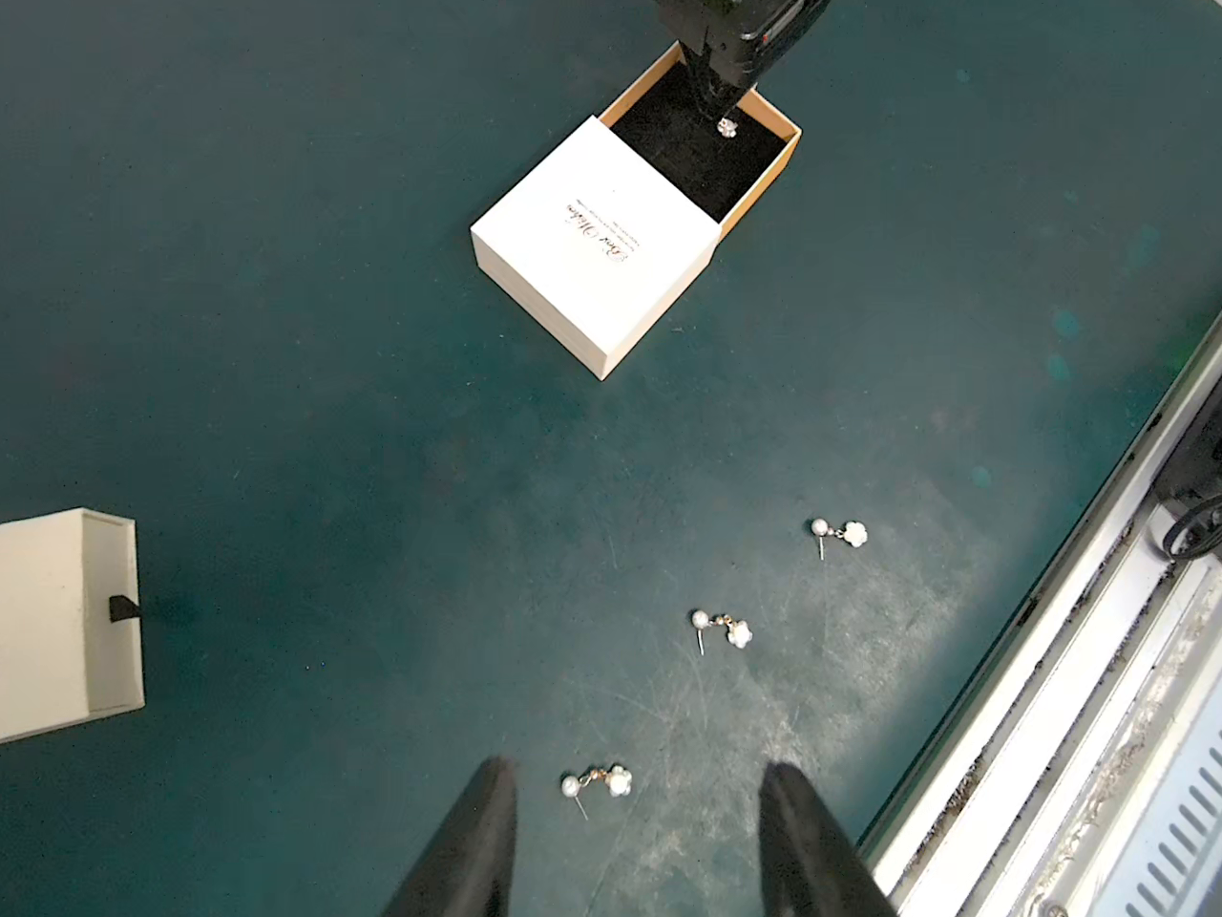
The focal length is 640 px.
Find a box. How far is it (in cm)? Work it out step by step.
Location: (597, 240)
Edges: (570, 136), (708, 261)
Apparent size = √((708 − 570)² + (261 − 136)²) = 186 px
Actual size ≈ 9.5 cm
Depth = focal length × actual size ÷ apparent size = 640 × 9.5 ÷ 186 = 32.7 cm
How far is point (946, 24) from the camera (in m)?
0.431
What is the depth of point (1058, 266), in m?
0.393
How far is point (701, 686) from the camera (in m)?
0.308
